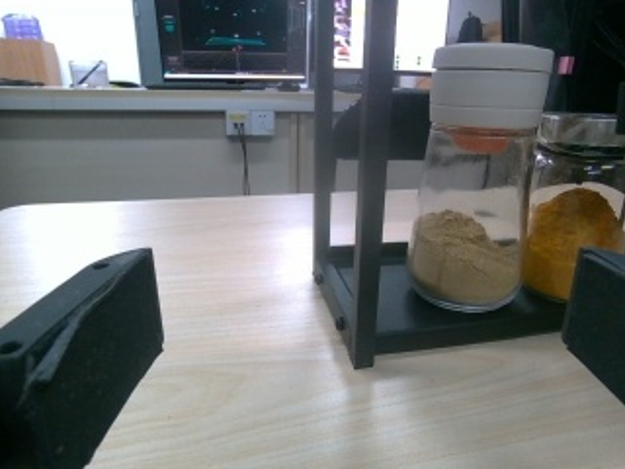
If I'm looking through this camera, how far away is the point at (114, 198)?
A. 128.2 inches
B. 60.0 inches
B
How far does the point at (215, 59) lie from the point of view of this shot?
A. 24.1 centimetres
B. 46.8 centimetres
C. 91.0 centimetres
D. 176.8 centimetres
D
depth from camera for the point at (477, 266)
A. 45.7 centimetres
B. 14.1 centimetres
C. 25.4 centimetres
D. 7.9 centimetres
C
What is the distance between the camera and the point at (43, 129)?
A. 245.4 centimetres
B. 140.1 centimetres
B
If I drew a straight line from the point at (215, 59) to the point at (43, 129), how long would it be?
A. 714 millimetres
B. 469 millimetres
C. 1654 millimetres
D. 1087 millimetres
A
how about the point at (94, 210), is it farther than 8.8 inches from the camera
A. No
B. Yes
B
